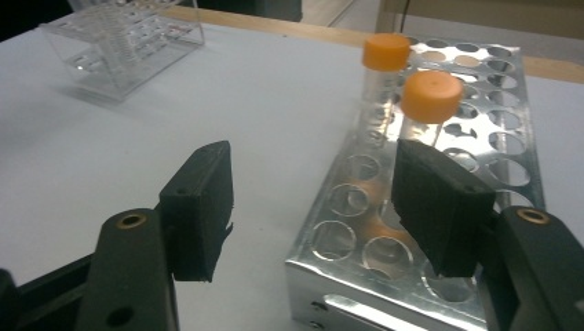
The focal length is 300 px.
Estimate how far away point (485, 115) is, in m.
0.186
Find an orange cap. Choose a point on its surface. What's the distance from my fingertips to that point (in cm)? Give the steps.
Where the fingertips would meet: pixel (315, 182), depth ~ 11.2 cm
Orange cap: pixel (433, 88), depth ~ 10.9 cm
Forward = object depth - fingertip depth = 10.9 - 11.2 = -0.3 cm
Right of the fingertips ~ 4.3 cm
Down from the fingertips ~ -3.5 cm
Distance = sqrt(forward**2 + right**2 + down**2) = sqrt((-0.3)**2 + 4.3**2 + (-3.5)**2) = 5.6 cm
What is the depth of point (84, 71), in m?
0.338
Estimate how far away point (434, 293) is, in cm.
11.3
